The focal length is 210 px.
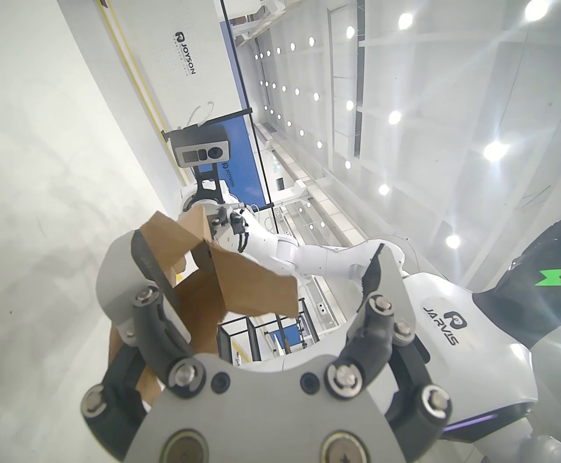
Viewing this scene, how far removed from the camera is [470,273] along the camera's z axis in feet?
12.25

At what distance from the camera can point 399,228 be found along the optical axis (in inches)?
194.90

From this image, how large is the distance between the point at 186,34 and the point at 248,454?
3.04m

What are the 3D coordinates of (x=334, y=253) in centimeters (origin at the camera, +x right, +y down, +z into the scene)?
(18.8, 5.1, 59.3)

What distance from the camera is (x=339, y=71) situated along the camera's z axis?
4.84 metres

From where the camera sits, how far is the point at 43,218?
22.6 centimetres

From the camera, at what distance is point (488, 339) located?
1.001 ft

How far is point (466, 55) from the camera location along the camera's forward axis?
2.66 m

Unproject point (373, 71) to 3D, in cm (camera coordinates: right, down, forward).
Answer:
(216.8, -336.0, 409.6)

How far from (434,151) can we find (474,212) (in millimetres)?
1283

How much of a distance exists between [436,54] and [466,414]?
15.741 ft

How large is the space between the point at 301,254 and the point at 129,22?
2.95 metres

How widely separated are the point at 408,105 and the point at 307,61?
3388 mm

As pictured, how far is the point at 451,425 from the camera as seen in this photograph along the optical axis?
0.29m

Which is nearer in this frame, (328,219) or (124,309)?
(124,309)

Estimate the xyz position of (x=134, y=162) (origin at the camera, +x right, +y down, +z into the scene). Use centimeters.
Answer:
(-31.6, -17.3, 48.5)

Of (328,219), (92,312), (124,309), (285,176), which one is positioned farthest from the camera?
(285,176)

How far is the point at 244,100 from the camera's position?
100.34 inches

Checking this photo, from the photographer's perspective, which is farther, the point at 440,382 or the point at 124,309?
the point at 440,382

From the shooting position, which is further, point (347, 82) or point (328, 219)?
point (328, 219)

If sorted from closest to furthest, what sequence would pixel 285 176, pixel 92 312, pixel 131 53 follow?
pixel 92 312
pixel 131 53
pixel 285 176

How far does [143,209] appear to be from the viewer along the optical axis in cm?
47.5

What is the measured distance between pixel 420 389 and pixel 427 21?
5068 mm
